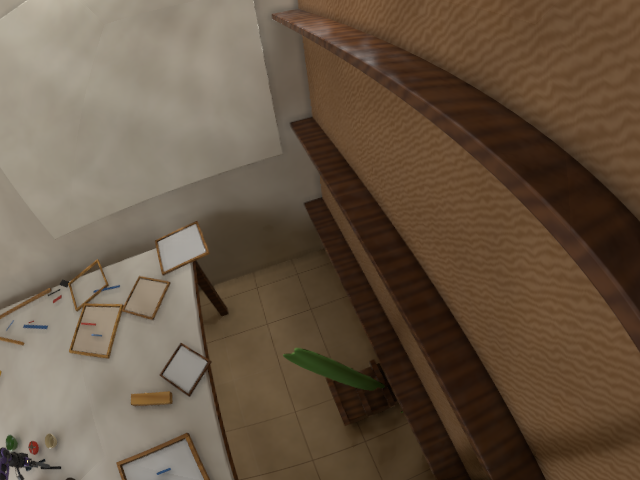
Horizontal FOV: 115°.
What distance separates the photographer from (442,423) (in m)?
1.135

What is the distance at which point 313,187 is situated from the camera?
2.020 m

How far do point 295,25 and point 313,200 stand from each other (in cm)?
126.3

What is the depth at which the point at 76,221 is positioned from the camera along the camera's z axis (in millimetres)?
1506

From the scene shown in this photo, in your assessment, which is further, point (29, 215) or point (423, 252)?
point (29, 215)

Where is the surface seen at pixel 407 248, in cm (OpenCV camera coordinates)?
(28.6, 2.8, 101.4)

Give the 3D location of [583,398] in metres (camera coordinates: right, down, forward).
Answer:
(0.479, 0.288, 0.388)

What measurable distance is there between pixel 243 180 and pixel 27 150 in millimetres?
1268

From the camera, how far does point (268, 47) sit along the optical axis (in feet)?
4.240

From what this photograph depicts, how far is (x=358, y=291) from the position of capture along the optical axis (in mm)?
1614

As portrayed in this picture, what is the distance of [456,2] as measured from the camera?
1.362 feet

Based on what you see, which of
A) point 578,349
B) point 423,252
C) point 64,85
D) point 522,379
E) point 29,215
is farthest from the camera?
point 29,215

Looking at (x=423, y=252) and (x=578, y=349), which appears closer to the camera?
(x=578, y=349)

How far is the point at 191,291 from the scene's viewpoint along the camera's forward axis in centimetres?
143.8

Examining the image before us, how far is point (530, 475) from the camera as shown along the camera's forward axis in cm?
51.3

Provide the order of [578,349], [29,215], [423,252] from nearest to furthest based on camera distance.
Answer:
[578,349] → [423,252] → [29,215]

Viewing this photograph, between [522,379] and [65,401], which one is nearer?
[522,379]

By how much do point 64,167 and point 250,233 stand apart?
126.3 centimetres

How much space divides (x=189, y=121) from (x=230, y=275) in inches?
50.13

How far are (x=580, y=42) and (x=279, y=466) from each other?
205.6cm

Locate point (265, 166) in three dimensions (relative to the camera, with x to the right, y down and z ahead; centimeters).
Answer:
(-31.3, -42.2, 178.1)

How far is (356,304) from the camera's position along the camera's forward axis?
5.139ft

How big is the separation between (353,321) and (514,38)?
75.69 inches
